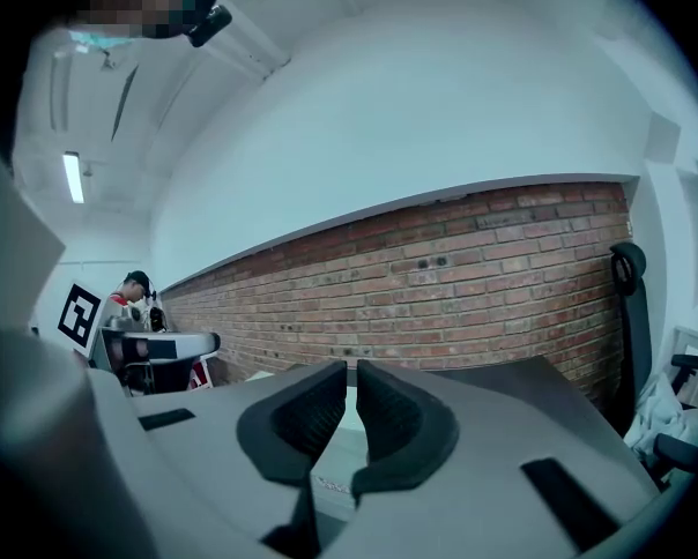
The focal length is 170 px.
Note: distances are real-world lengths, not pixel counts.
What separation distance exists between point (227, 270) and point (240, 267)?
0.209 metres

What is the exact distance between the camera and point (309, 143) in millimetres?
661

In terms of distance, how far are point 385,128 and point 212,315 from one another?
1.890 meters

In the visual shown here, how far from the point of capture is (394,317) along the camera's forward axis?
705 mm

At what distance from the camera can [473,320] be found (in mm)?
576

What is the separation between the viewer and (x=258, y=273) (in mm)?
1034

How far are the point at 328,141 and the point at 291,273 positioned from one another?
66.6cm

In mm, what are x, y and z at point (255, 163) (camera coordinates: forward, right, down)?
(813, -536, -659)

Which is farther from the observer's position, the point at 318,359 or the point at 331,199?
the point at 318,359

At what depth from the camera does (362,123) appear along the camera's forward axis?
55.4 cm

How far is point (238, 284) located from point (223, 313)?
37.7 cm

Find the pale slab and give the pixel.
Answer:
(340, 468)

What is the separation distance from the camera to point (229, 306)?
1.218 metres

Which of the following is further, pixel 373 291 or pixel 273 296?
pixel 273 296

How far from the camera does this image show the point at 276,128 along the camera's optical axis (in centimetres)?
74.0

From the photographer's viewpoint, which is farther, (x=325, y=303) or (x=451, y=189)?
(x=325, y=303)

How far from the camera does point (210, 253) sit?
106.0 centimetres

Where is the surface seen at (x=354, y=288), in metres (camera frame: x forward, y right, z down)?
(0.773, 0.023, 0.039)
